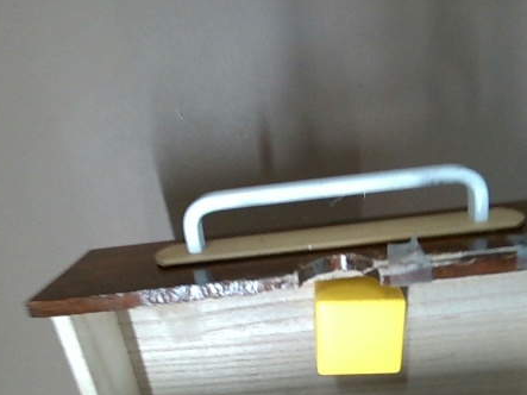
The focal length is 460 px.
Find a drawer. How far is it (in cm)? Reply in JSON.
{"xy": [253, 380], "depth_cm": 33.1}
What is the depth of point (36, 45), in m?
0.352
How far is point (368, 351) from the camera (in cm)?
26.3
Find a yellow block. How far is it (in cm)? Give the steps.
Location: (359, 326)
Endpoints: (314, 325), (405, 325)
Size in pixels = 405 - 314 = 91 px
Actual size: about 5.1 cm
Distance = focal length * actual size / size in pixels = 460 * 5.1 / 91 = 25.8 cm
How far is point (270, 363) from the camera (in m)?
0.325
